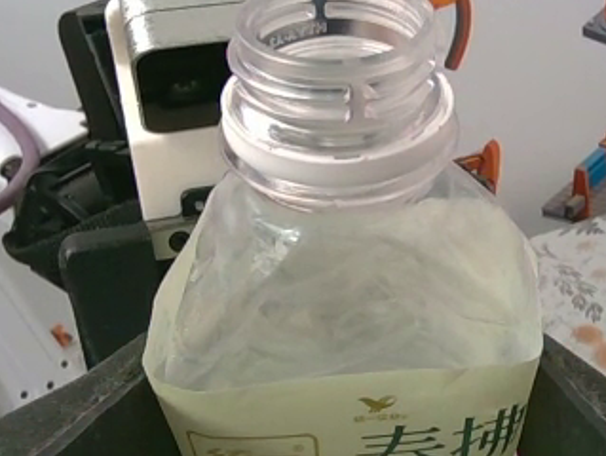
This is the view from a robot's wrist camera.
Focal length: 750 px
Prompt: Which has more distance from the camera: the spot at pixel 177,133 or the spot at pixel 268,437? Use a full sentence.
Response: Of the spot at pixel 268,437 and the spot at pixel 177,133, the camera is farther from the spot at pixel 177,133.

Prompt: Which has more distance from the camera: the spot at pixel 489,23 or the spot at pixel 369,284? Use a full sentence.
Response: Of the spot at pixel 369,284 and the spot at pixel 489,23, the camera is farther from the spot at pixel 489,23.

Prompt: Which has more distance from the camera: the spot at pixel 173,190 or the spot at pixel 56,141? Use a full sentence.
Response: Of the spot at pixel 56,141 and the spot at pixel 173,190, the camera is farther from the spot at pixel 56,141.

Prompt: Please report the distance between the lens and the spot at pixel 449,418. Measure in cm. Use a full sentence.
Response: From the viewpoint of this photo, the spot at pixel 449,418 is 11 centimetres away.

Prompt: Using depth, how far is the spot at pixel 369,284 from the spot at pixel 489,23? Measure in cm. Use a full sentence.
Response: The straight-line distance between the spot at pixel 369,284 and the spot at pixel 489,23 is 79 centimetres.

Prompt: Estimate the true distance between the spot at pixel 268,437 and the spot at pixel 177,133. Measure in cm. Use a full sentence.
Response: The straight-line distance between the spot at pixel 268,437 and the spot at pixel 177,133 is 11 centimetres.

